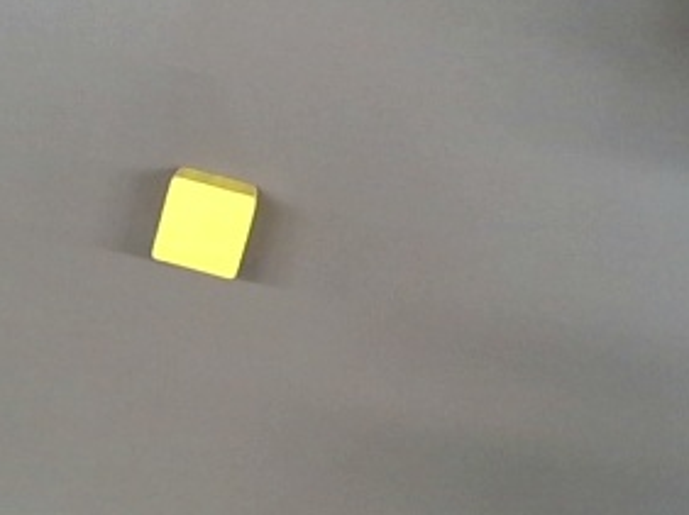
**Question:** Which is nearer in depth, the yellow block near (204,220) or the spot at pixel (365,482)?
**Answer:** The yellow block near (204,220) is in front.

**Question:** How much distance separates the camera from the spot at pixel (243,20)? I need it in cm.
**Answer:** It's about 55.4 cm away.

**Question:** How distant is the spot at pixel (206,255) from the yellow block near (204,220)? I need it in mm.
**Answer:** approx 20 mm

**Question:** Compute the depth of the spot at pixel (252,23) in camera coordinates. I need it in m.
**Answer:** Around 0.555 m.

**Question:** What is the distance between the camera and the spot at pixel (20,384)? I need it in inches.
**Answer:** Roughly 23.3 in.

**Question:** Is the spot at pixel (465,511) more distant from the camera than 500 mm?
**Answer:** yes

